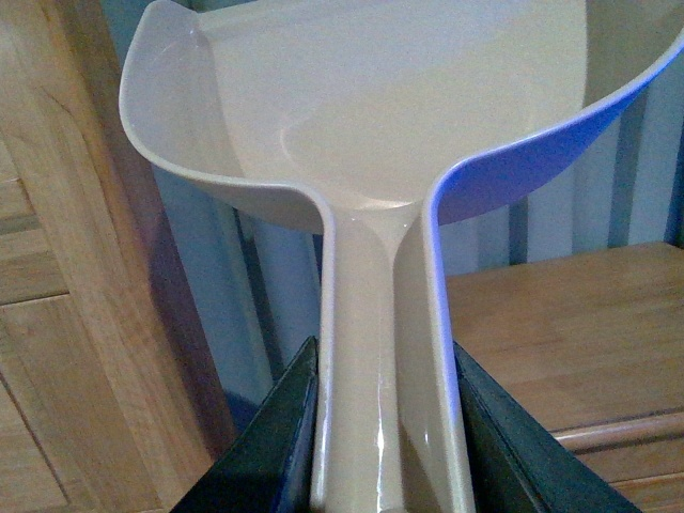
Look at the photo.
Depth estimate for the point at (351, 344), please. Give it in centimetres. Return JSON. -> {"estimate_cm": 9.3}
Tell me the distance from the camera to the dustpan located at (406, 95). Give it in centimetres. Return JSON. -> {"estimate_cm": 19.9}
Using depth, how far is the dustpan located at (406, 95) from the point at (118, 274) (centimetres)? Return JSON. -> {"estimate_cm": 22.4}
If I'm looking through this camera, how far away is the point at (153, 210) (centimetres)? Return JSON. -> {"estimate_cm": 31.5}
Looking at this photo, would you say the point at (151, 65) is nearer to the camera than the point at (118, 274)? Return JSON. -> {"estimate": true}
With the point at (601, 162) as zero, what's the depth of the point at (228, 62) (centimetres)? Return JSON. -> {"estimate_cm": -49.2}
